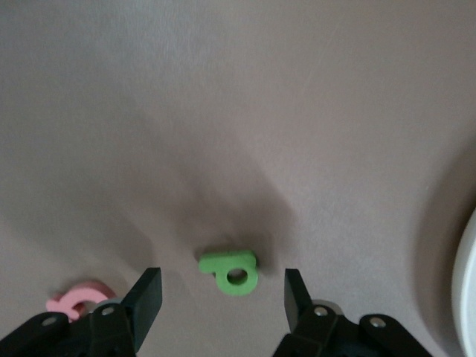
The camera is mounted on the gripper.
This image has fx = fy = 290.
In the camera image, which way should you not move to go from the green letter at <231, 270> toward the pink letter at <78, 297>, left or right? right
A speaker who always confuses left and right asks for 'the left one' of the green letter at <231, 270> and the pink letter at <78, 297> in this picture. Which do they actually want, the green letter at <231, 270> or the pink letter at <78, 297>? the green letter
